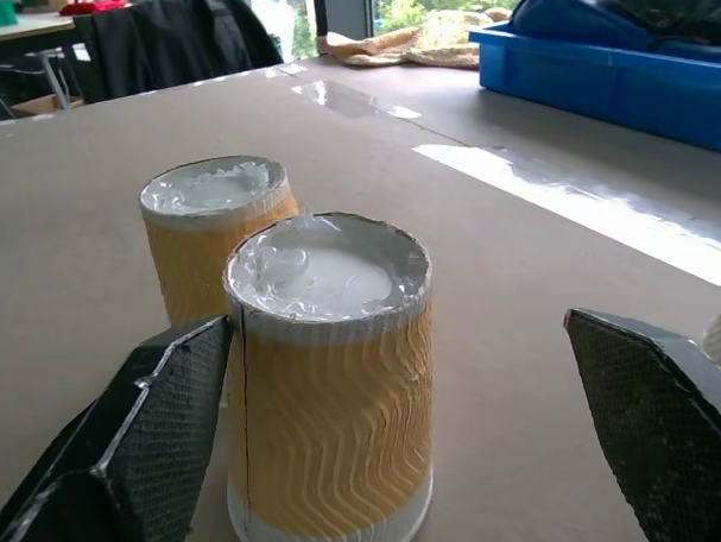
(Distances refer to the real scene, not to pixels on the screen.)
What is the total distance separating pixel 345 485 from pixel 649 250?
0.22 m

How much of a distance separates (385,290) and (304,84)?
56.2 centimetres

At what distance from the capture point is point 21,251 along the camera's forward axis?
30.1 cm

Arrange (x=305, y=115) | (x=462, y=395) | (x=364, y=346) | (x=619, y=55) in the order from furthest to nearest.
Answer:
(x=305, y=115) → (x=619, y=55) → (x=462, y=395) → (x=364, y=346)

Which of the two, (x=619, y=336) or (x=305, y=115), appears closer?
(x=619, y=336)

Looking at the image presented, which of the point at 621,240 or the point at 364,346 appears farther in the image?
the point at 621,240

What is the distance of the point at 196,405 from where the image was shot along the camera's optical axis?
0.262 feet

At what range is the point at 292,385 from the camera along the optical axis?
4.07 inches

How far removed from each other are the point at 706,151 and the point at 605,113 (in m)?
0.09

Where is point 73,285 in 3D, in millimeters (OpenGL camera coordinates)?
(-165, -9, -262)

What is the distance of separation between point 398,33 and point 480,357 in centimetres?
61.8

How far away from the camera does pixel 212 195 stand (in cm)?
15.7

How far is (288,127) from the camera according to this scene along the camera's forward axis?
460mm

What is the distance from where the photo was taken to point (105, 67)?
103.3 cm

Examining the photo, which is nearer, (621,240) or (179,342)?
(179,342)

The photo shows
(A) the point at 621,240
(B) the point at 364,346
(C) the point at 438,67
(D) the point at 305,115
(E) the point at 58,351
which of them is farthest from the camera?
(C) the point at 438,67

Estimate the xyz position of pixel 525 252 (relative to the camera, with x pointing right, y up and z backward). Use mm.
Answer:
(90, 10, -255)

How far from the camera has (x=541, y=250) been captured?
0.26 meters

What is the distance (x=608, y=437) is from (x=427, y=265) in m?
0.05

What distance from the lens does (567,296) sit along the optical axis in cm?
22.3

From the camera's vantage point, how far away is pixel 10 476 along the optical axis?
0.17m

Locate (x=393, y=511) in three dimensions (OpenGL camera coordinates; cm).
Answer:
(0.9, -6.6, -12.6)

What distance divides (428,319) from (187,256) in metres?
0.08
